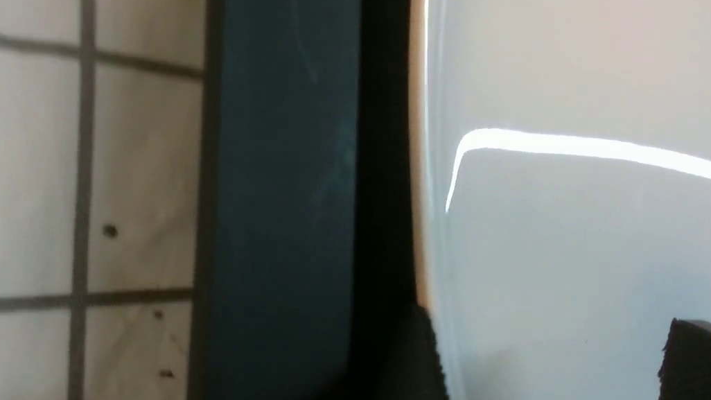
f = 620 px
<question>Which is the more distant of the point at (260, 61) and the point at (195, 139)? Format: JSON</question>
<answer>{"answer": "point at (195, 139)"}</answer>
<question>camera to the point at (604, 59) distance pls
(Unit: metres) Format: JSON</question>
<answer>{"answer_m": 0.153}</answer>
<question>Need to know the nearer one: the point at (103, 163) or the point at (529, 312). Format: JSON</question>
<answer>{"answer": "point at (103, 163)"}</answer>
<question>If I'm looking through this camera, how far away is the point at (4, 228), in metres? Format: JSON</question>
<answer>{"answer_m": 0.093}</answer>
<question>What's the camera's distance to the point at (405, 229), in metres? Format: JSON</question>
<answer>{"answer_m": 0.118}</answer>
